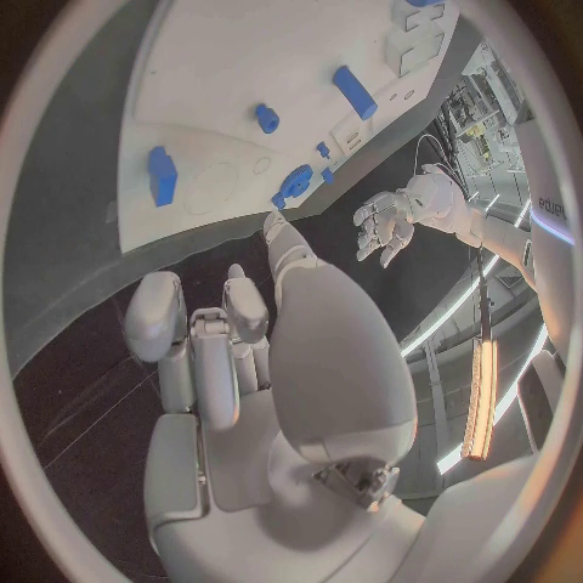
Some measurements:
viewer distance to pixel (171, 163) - 7 cm
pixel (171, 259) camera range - 21 cm
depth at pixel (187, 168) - 10 cm
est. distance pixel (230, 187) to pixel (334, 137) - 16 cm
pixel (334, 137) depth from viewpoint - 19 cm
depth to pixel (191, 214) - 16 cm
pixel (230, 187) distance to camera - 17 cm
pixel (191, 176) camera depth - 11 cm
